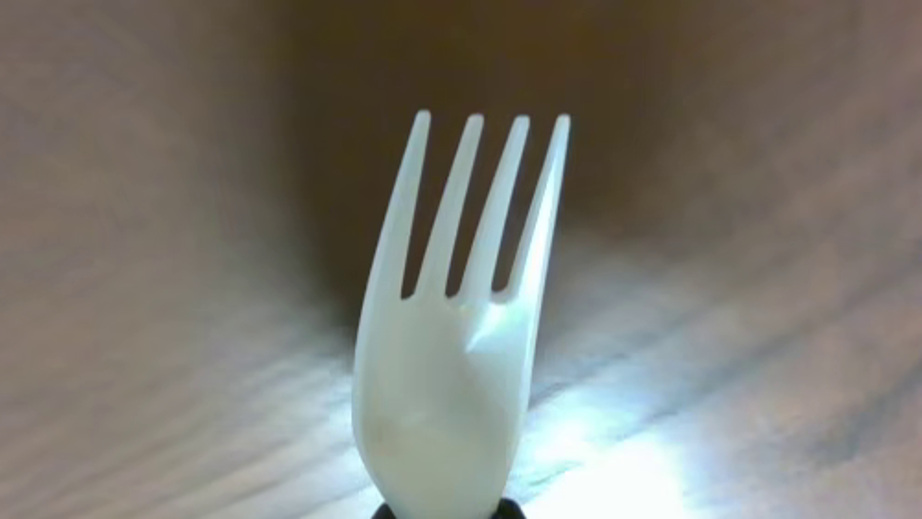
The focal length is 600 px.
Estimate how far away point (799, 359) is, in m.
0.099
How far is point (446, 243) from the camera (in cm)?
9.5
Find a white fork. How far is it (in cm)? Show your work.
Location: (444, 348)
Edges: (360, 317), (535, 344)
Size in pixels = √((535 − 360)² + (344 − 317)²) = 177 px
Physical size ≈ 3.0 cm
Depth = focal length × physical size / size in pixels = 600 × 3.0 / 177 = 10.2 cm
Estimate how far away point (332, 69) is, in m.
0.088
